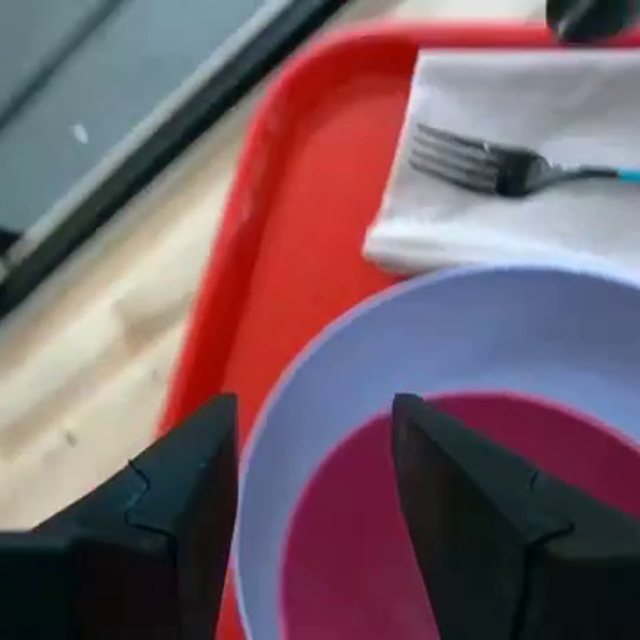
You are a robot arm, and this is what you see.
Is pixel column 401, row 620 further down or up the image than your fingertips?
down
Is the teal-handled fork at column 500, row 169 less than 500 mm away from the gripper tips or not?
yep
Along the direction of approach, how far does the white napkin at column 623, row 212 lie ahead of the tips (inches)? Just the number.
6.3
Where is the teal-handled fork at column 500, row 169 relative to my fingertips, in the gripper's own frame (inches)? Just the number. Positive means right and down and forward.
[+3.9, -1.2, +7.5]
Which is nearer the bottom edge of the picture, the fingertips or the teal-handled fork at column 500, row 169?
the fingertips
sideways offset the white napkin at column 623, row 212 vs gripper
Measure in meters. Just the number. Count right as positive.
+0.146
